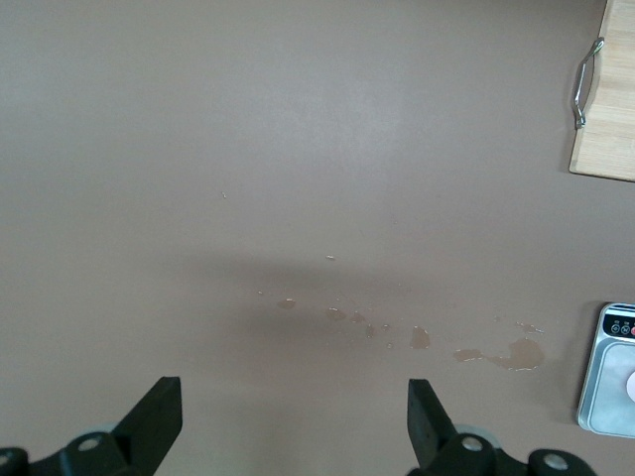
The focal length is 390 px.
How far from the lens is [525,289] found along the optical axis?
22.46 inches

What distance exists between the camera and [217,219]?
564 mm

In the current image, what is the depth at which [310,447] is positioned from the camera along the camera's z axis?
2.016 ft

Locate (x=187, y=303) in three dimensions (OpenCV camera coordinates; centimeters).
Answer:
(-20.3, 9.4, 58.3)

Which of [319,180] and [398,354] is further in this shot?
[398,354]

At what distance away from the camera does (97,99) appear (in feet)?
1.775

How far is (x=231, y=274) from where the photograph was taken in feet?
1.888

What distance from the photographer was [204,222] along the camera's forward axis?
56.4cm

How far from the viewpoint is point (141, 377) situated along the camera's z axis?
602mm

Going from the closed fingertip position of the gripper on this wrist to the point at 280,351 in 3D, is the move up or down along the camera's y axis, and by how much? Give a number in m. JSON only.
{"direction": "down", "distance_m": 0.106}

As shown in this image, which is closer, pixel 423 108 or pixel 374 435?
pixel 423 108

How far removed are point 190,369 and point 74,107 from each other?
0.422 meters

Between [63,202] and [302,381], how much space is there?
0.447 m

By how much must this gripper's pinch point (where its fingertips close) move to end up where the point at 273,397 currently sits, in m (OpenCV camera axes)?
(-0.064, 0.181, 0.439)

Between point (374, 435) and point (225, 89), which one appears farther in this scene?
point (374, 435)

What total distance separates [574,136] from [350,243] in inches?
13.77

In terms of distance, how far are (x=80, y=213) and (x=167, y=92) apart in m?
0.220

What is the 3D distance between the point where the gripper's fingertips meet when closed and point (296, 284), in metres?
0.413

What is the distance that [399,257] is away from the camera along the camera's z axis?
567 millimetres

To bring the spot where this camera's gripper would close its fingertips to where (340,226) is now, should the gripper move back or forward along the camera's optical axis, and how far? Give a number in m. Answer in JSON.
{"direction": "forward", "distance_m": 0.398}

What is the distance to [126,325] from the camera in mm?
590

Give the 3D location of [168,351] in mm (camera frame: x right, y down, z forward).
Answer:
(-237, 170, 595)

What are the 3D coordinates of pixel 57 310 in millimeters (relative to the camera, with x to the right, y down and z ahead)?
(-407, 106, 589)

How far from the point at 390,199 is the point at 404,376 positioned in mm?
273

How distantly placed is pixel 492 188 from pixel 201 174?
1.374 feet
